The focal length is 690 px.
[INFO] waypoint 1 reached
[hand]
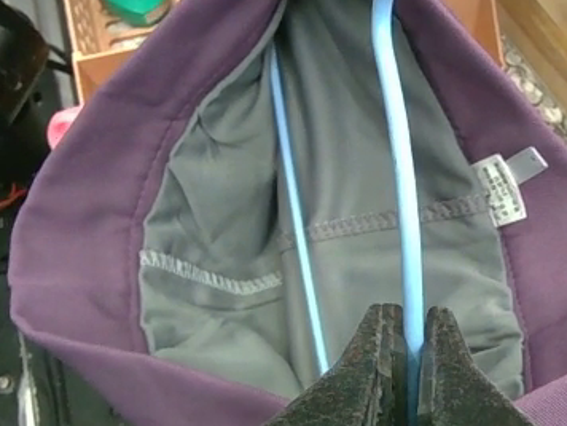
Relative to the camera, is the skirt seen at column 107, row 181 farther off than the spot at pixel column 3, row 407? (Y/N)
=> N
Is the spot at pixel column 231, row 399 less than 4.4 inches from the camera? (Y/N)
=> N
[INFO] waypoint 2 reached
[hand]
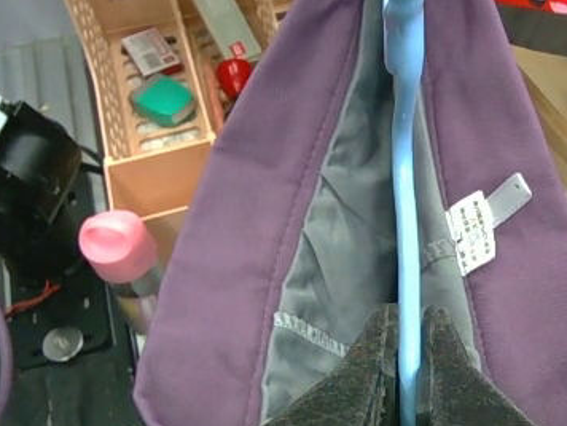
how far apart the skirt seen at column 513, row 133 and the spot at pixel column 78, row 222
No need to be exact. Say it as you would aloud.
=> nineteen inches
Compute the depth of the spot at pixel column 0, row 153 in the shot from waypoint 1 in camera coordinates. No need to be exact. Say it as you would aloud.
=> twenty-two inches
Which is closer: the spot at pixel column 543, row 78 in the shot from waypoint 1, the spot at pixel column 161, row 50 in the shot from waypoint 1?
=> the spot at pixel column 161, row 50 in the shot from waypoint 1
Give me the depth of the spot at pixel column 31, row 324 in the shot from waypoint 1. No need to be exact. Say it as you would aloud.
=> nine inches
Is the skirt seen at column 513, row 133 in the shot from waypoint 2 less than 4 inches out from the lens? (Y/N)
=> N
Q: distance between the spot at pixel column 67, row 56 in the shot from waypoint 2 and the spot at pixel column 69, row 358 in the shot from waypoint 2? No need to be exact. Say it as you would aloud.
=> fourteen inches
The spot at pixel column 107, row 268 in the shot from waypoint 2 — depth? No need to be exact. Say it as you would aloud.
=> nineteen inches
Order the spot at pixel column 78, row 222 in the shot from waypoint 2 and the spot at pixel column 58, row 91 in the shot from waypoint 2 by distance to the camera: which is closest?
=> the spot at pixel column 78, row 222 in the shot from waypoint 2
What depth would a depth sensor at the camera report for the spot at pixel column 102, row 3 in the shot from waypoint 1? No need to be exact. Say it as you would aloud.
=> twenty-seven inches
